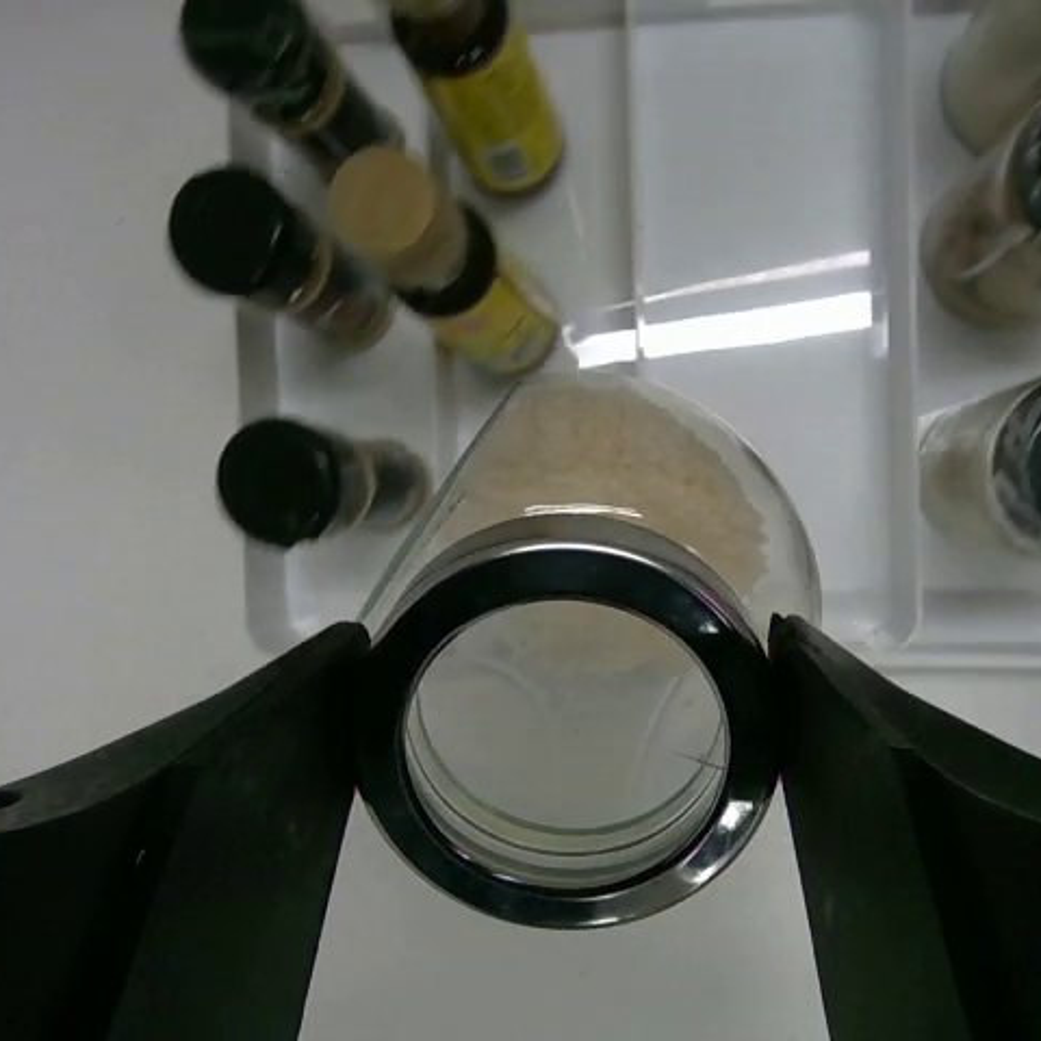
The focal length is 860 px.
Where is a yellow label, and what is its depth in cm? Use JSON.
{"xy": [497, 113], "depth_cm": 28.2}
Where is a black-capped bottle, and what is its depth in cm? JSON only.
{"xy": [241, 239], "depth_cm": 25.9}
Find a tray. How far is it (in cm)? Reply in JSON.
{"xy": [718, 239], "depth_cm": 34.8}
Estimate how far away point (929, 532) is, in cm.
34.6
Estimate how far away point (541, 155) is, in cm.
32.3
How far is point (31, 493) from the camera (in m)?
0.382
